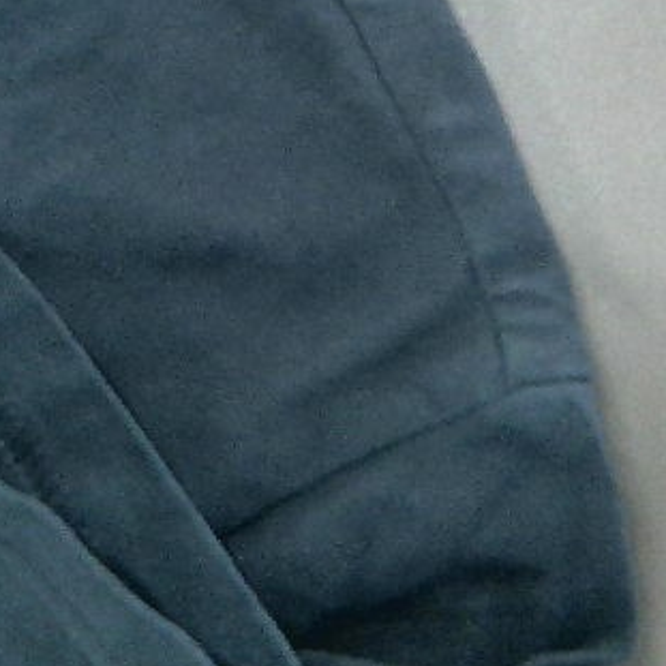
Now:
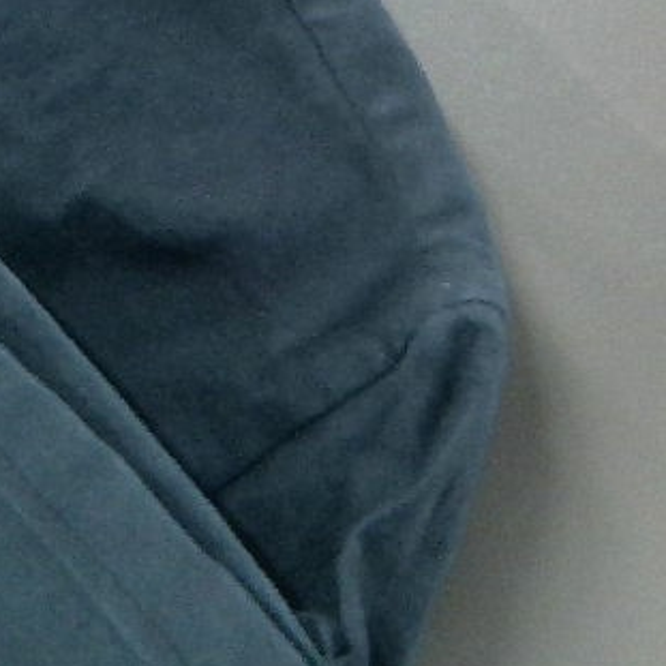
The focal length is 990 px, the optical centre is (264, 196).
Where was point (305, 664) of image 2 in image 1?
out of view
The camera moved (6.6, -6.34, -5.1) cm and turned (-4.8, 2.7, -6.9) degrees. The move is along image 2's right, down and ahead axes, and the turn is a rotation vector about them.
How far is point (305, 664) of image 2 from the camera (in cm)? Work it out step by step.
In image 1: out of view, so can't triangulate
Depth by eye ≈ 16.6 cm
